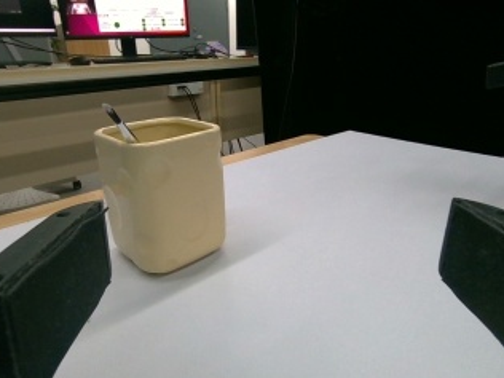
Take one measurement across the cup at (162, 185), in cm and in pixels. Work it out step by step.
Physical span ≈ 13.4 cm
Endpoints: (154, 118), (174, 270)
Apparent span = √((174 - 154)² + (270 - 118)²) = 153 px
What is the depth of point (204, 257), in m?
0.30
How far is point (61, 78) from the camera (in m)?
1.16
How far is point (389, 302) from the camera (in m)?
0.24
